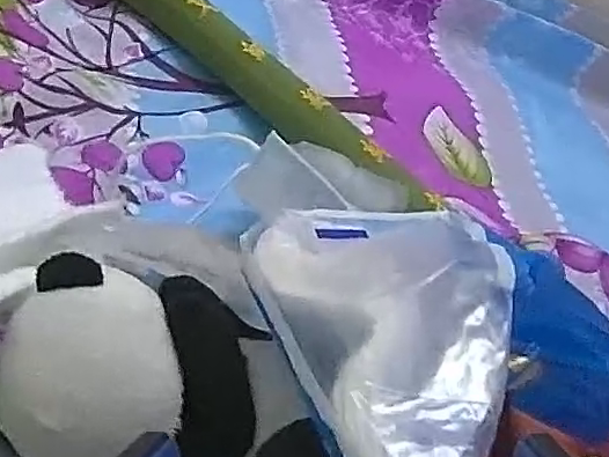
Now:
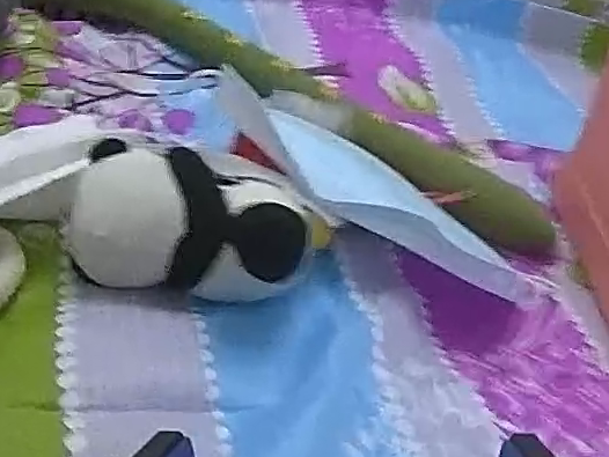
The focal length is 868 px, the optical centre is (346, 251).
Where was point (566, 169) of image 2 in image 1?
out of view
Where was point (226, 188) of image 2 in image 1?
[247, 353]
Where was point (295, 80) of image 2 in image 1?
[328, 125]
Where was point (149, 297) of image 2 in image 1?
out of view
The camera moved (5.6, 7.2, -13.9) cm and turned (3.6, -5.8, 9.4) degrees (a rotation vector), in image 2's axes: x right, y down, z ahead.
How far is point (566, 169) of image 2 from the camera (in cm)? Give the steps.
Match in image 1: out of view, so can't triangulate
Estimated depth ≈ 52.3 cm
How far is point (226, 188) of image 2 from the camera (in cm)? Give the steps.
Match in image 1: (247, 353)
Lens distortion: small
Corrected for the turn = (247, 353) rotated by (-3.6, 5.8, -9.4) degrees = (357, 416)
Disparity in y = 416 − 188 = 228 px
Pixels from centre = 416 − 251 = 165 px
Depth = (focal length × move down − pixels from centre × move ahead) / disparity = (868 × 7.2 − 165 × (-13.9)) / 228 = (6249.6 − (-2293.5)) / 228 = 8543.1 / 228 = 37.5 cm
